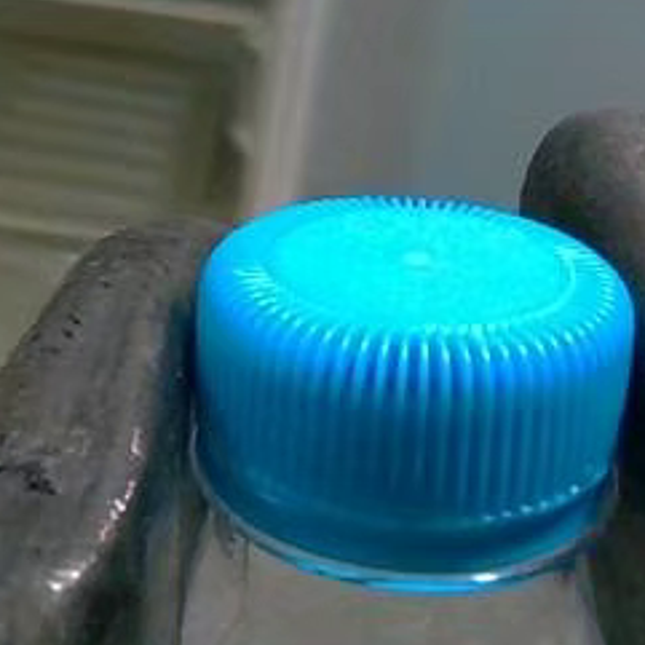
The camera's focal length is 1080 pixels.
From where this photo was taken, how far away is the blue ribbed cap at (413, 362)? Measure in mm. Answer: about 65 mm
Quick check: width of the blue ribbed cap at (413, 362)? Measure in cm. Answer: about 2.8 cm
